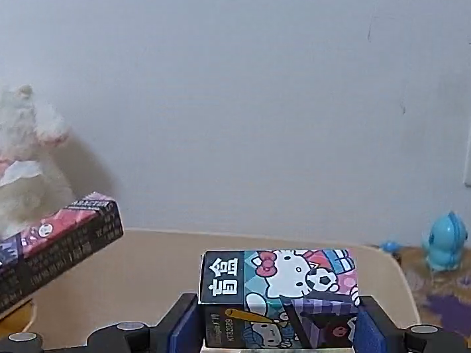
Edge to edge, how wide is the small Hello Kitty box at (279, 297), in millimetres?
30 mm.
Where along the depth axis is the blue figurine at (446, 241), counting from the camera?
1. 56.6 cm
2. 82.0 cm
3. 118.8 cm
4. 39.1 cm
1
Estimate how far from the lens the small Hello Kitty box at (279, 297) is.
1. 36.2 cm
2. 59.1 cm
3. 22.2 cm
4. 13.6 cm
4
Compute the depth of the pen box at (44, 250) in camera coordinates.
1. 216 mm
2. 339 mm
1
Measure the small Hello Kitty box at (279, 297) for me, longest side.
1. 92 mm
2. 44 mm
2
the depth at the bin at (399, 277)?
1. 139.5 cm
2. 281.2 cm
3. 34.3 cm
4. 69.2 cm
3
